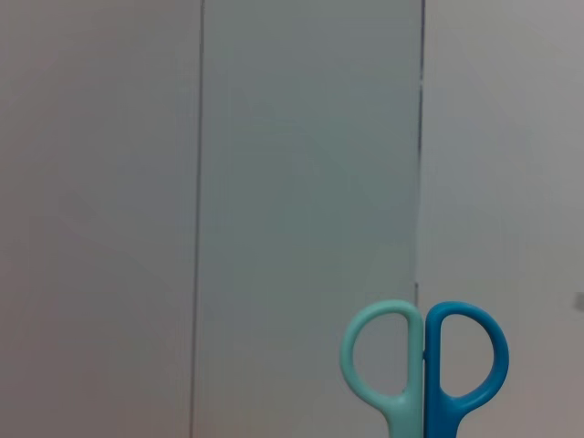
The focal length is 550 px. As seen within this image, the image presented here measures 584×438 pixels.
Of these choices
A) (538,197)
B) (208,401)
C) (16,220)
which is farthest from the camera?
(538,197)

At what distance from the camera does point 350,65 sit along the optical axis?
583mm

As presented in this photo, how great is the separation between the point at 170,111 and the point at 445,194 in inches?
16.94

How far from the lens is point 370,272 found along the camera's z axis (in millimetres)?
631

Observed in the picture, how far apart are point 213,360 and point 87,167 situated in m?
0.178

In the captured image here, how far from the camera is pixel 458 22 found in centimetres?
69.3

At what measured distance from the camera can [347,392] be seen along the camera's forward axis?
594 mm

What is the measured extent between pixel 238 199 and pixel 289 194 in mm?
71

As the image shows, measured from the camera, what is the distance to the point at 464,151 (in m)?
0.691

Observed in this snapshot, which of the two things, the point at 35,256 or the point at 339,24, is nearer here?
the point at 35,256

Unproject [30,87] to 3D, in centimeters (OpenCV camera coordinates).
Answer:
(-13.5, -7.1, 29.8)

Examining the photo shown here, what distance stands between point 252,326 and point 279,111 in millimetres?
184

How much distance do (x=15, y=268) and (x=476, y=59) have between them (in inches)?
22.99

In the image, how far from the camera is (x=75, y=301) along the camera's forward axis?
1.060 feet

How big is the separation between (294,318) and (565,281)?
13.10 inches

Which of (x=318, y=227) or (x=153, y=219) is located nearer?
(x=153, y=219)

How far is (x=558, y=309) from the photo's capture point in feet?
2.088

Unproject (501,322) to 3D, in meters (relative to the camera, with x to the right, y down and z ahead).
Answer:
(0.255, 0.120, 0.666)

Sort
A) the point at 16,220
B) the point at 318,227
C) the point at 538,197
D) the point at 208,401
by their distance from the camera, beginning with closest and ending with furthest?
1. the point at 16,220
2. the point at 208,401
3. the point at 318,227
4. the point at 538,197

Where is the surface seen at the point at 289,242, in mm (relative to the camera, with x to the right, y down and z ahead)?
(3, 19, 498)

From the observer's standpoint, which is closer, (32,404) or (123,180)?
(32,404)

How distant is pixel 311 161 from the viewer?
1.720 ft

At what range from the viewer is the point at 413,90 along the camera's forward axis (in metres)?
0.712
